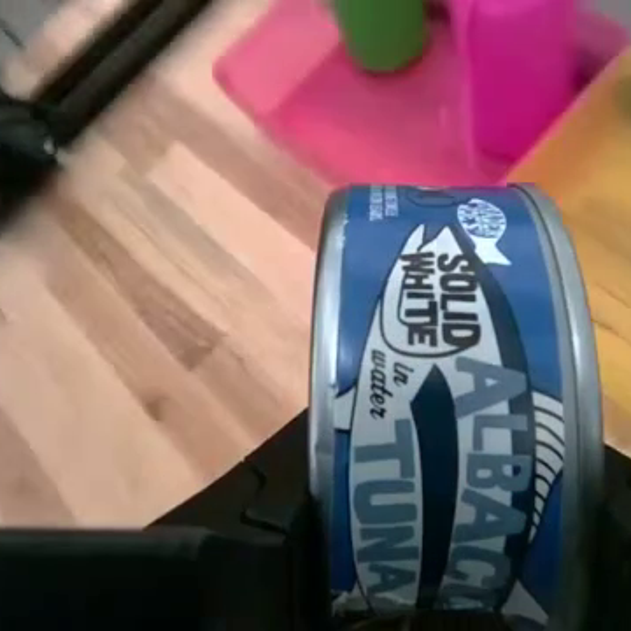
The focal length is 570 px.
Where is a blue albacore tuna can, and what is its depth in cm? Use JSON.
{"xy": [458, 437], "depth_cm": 7.0}
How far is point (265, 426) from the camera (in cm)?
39.9
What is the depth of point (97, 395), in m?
0.448
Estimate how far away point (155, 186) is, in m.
0.510
